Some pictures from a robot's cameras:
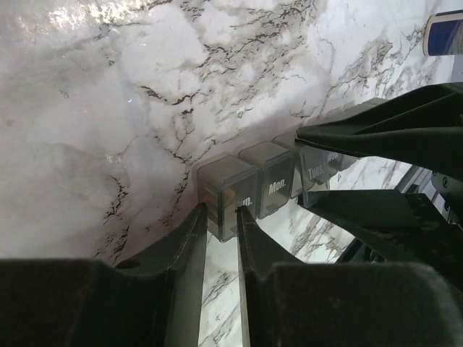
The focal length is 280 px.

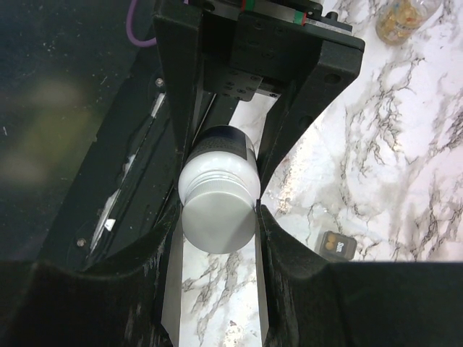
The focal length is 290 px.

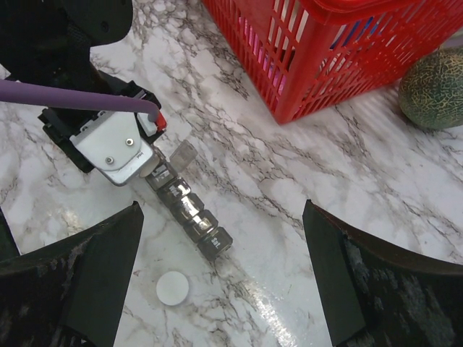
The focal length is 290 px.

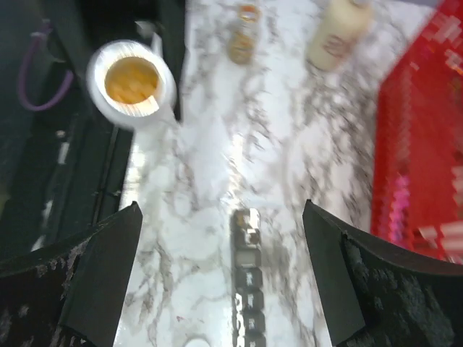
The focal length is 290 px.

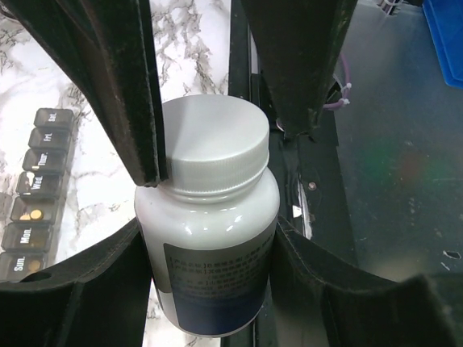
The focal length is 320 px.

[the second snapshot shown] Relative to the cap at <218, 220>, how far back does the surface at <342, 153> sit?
9.6 inches

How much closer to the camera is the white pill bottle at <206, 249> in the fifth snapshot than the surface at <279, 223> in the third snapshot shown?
11.6 inches

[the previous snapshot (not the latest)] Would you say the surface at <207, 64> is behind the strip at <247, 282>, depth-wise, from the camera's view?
yes

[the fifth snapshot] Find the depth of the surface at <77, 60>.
3.0 inches

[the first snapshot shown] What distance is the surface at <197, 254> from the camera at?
4.0 inches

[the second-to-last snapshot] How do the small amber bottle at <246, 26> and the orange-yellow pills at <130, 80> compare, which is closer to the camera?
the orange-yellow pills

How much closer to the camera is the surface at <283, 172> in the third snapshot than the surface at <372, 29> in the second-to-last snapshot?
7.8 inches

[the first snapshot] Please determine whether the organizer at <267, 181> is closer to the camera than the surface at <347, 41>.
yes

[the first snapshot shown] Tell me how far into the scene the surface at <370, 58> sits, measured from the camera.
10.5 inches

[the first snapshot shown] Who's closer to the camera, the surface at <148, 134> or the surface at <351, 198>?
the surface at <148, 134>

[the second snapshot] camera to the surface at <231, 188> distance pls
5.5 inches

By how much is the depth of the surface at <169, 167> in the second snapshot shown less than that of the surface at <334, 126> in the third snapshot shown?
2.6 inches

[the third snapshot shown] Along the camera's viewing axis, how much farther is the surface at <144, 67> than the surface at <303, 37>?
7.8 inches

